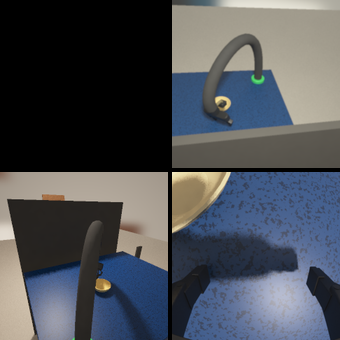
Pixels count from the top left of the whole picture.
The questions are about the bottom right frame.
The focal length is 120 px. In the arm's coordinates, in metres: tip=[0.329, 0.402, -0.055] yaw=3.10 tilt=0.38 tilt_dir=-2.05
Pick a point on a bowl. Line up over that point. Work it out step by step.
Bowl: at (173, 192)
Where the gripper would land: (255, 272)
Gap right in the image ≈ -0.090 m
Gap up in the image ≈ 0.083 m
Image right, in the arm's axes = (cos(yaw), sin(yaw)) = (cos(3.10), sin(3.10)) = (-0.999, 0.042)
Image up, in the arm's axes = (-sin(yaw), cos(yaw)) = (-0.042, -0.999)
Move = gap right · image right + gap up · image up = -0.090 · (-0.999, 0.042) + 0.083 · (-0.042, -0.999) = (0.086, -0.087) m
New position = tip + move = (0.329, 0.402) + (0.086, -0.087) = (0.415, 0.315) m
Length of the move = √(0.086² + (-0.087)²) = 0.122 m
Lined up to begin with (within 0.02 m)? 0.122 ≥ 0.02, so no
